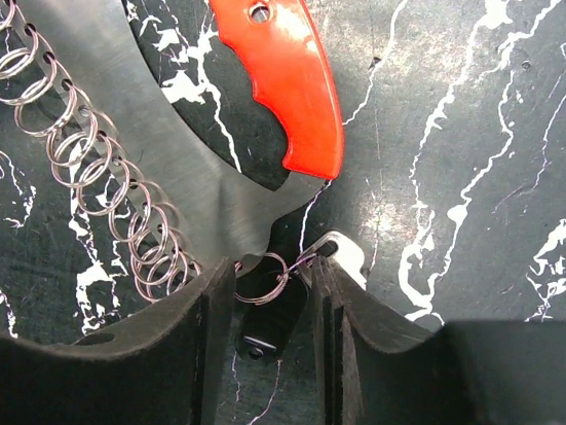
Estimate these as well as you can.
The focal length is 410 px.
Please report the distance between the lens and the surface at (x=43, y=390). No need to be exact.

Looks like 4 cm.

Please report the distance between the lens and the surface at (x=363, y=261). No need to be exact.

Looks like 16 cm.

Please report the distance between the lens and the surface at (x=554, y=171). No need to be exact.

Looks like 14 cm.

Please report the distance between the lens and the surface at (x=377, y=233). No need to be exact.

Looks like 16 cm.

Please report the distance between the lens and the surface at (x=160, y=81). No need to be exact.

Looks like 14 cm.

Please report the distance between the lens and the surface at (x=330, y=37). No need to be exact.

Looks like 14 cm.

